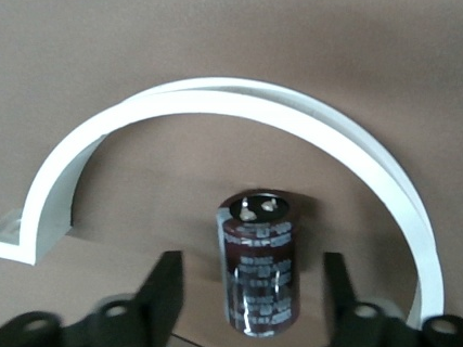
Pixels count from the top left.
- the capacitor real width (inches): 1
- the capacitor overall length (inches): 2
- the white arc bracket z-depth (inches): 5
